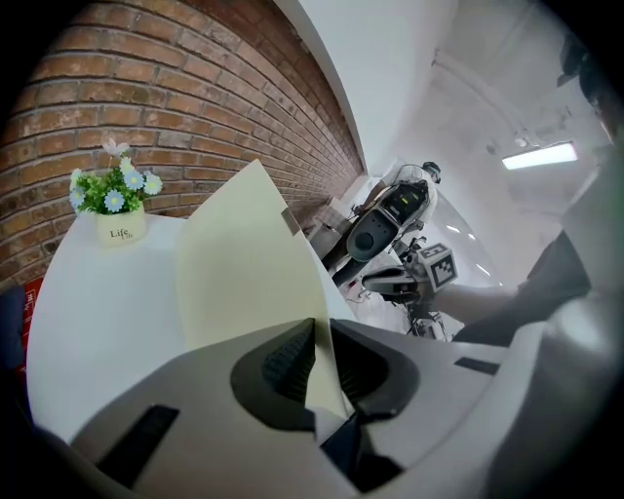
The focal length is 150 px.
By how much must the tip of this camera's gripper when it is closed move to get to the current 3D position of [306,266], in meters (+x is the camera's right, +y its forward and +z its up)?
(-0.015, 0.015, 0.038)

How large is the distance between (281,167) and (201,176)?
0.511 m

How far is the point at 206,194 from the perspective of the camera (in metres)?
0.562

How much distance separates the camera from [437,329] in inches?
95.51

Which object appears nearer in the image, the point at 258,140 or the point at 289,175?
the point at 258,140

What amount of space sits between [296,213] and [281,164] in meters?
0.844

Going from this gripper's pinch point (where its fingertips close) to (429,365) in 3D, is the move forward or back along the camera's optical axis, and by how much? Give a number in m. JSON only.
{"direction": "back", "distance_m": 0.069}

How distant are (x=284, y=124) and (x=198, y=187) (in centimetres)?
51.3

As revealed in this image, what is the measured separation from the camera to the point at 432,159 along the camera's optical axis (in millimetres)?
2111

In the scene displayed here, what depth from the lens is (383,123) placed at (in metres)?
1.143

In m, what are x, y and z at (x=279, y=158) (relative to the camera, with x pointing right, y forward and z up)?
(-0.211, 0.782, 0.543)

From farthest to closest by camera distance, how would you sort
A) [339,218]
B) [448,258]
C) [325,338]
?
[339,218], [448,258], [325,338]

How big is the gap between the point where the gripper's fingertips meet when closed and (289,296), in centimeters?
3.6

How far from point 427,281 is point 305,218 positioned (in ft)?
6.345

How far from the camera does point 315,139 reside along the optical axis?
89.5 centimetres

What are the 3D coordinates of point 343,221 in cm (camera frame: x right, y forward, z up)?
(31.5, 156.2, 30.0)

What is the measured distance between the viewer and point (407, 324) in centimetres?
235.9

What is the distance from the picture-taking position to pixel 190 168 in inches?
16.34

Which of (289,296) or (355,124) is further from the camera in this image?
(355,124)

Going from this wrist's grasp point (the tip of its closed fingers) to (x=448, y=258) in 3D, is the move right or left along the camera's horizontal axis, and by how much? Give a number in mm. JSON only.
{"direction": "right", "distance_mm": 249}

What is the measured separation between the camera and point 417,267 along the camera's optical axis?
0.888ft

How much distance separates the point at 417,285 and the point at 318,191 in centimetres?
164.2

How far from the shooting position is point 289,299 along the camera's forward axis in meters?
0.126

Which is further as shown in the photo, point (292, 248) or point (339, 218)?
point (339, 218)

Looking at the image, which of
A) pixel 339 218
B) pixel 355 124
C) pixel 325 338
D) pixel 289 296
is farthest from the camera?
pixel 339 218

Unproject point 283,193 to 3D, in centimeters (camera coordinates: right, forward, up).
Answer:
(-25.2, 111.8, 44.7)

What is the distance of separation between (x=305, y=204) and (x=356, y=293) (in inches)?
60.22
